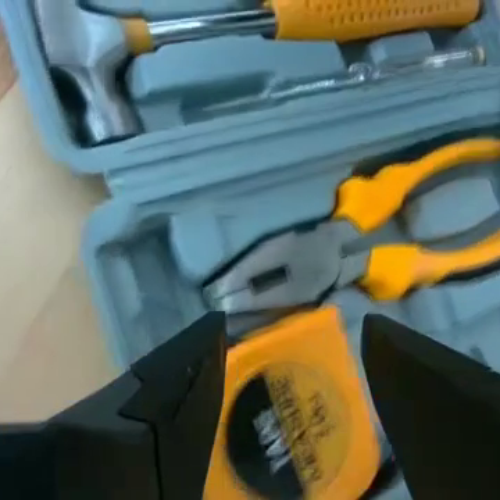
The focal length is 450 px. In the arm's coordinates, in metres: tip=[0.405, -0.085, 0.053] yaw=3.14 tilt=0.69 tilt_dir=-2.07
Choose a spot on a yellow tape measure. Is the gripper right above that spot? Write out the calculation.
Yellow tape measure: at (290, 414)
Spot straight below the gripper: (278, 336)
Gap right in the picture ≈ 0.005 m
Gap up in the picture ≈ -0.020 m
Picture right, in the arm's axes = (cos(yaw), sin(yaw)) = (cos(3.14), sin(3.14)) = (-1.000, 0.002)
Picture up, in the arm's axes = (-sin(yaw), cos(yaw)) = (-0.002, -1.000)
Move = gap right × picture right + gap up × picture up = 0.005 × (-1.000, 0.002) + (-0.020) × (-0.002, -1.000) = (-0.005, 0.020) m
New position = tip + move = (0.405, -0.085) + (-0.005, 0.020) = (0.400, -0.065) m
Distance to move = √((-0.005)² + 0.020²) = 0.021 m
Lined up (within 0.02 m)? 0.021 ≥ 0.02, so no
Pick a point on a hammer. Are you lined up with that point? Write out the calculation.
Hammer: at (178, 32)
Spot straight below the gripper: (278, 336)
Gap right in the picture ≈ -0.030 m
Gap up in the picture ≈ 0.096 m
Picture right, in the arm's axes = (cos(yaw), sin(yaw)) = (cos(3.14), sin(3.14)) = (-1.000, 0.002)
Picture up, in the arm's axes = (-sin(yaw), cos(yaw)) = (-0.002, -1.000)
Move = gap right × picture right + gap up × picture up = -0.030 × (-1.000, 0.002) + 0.096 × (-0.002, -1.000) = (0.030, -0.096) m
New position = tip + move = (0.405, -0.085) + (0.030, -0.096) = (0.435, -0.181) m
Distance to move = √(0.030² + (-0.096)²) = 0.101 m
Lined up (within 0.02 m)? 0.101 ≥ 0.02, so no
